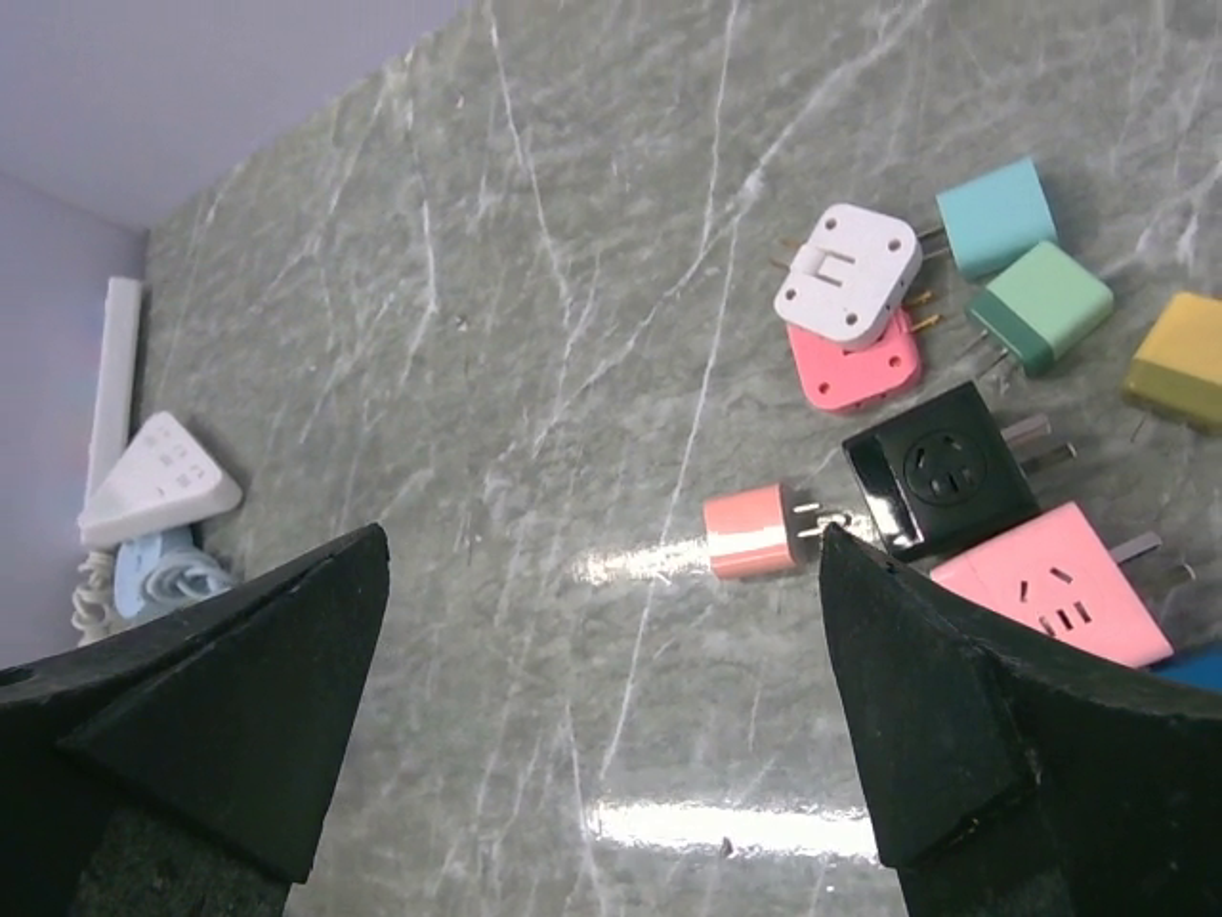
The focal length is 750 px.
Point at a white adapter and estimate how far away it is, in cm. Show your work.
Location: (854, 268)
Edges: (821, 334), (881, 214)
Span in pixels = √((881 − 821)² + (334 − 214)²) = 134 px
True span ≈ 6.4 cm
Distance = focal length × true span ÷ span in pixels = 750 × 6.4 ÷ 134 = 35.8 cm
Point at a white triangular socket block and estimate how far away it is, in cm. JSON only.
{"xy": [167, 482], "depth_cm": 65.8}
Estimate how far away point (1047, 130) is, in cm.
35.6
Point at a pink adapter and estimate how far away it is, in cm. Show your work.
Location: (842, 381)
Edges: (799, 371), (917, 348)
Span in pixels = √((917 − 799)² + (371 − 348)²) = 120 px
True span ≈ 5.7 cm
Distance = focal length × true span ÷ span in pixels = 750 × 5.7 ÷ 120 = 35.6 cm
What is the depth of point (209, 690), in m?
0.088
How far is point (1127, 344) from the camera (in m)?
0.323
